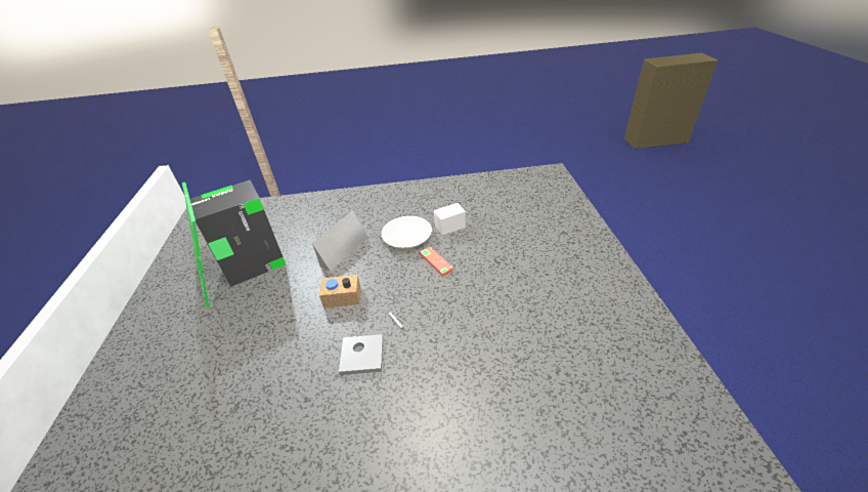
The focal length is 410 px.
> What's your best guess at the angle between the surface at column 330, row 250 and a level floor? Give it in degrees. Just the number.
66
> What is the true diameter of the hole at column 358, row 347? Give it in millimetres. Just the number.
18
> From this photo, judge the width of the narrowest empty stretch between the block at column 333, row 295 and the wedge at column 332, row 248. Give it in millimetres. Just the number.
50
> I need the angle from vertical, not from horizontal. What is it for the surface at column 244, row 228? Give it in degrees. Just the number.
0
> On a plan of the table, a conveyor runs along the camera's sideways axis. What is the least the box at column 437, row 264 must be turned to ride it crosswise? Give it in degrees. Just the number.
31
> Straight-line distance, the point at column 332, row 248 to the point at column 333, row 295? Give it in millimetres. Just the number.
122
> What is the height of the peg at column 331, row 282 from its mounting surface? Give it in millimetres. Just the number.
6
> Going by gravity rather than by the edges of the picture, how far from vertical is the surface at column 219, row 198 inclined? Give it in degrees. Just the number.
90
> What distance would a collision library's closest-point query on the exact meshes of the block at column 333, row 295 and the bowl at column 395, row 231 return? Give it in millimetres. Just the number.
100
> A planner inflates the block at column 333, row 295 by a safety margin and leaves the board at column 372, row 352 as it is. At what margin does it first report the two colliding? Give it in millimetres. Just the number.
74
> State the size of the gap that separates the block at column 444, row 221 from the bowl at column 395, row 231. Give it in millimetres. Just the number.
16
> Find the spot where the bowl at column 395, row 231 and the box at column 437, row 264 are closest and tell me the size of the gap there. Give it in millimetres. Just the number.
13
